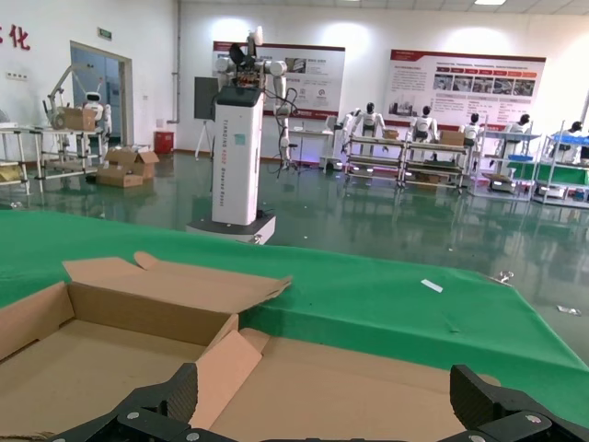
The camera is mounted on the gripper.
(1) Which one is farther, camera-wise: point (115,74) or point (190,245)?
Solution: point (115,74)
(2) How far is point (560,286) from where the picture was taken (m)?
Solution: ~2.71 meters
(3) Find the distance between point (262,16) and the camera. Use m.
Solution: ~6.29 meters
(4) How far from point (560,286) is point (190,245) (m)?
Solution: ~2.98 meters
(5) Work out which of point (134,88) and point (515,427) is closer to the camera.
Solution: point (515,427)
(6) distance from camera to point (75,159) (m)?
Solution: ~5.06 meters
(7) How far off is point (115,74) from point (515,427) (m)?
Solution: ~7.14 meters
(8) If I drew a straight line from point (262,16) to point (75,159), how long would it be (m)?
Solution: ~3.93 meters
